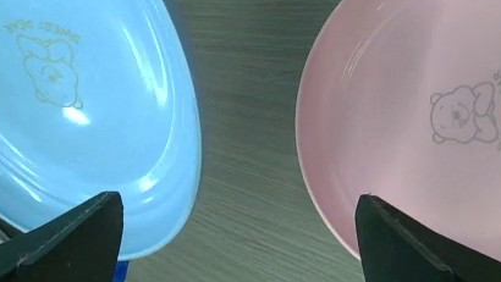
How much left-right adjustment before the fingers are lined up with the blue plate near (25, 49)?
A: right: 4.1 inches B: left: 4.1 inches
-> B
how far in front of the tool tip is the blue plate near (25, 49), along the approach
A: 3.9 inches B: 2.0 inches C: 7.6 inches D: 14.8 inches
-> A
What depth would a depth sensor at the camera report for the pink plate near (477, 110)?
A: 3.7 inches B: 10.4 inches C: 6.2 inches D: 2.2 inches
-> B
What's the lateral misalignment of the pink plate near (477, 110) relative to the jaws?
A: left: 5.1 inches B: right: 5.1 inches
-> B
